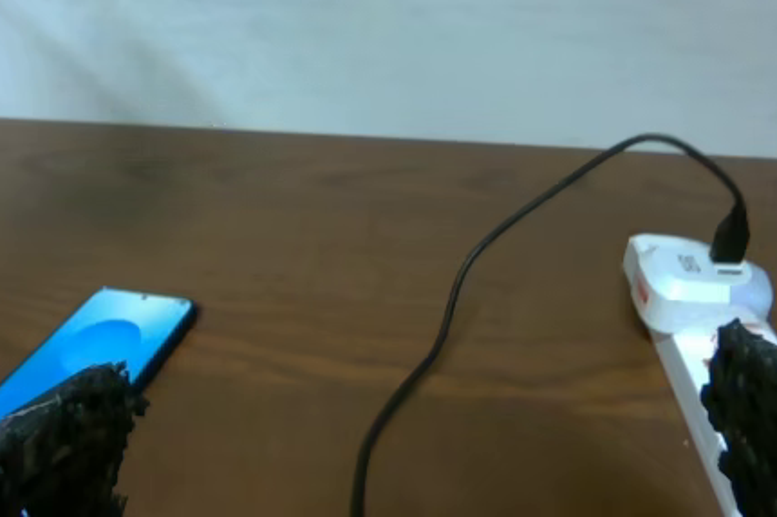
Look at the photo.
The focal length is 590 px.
Q1. Can you tell me the distance from the gripper's fingers to the phone in mm? Just the number.
A1. 313

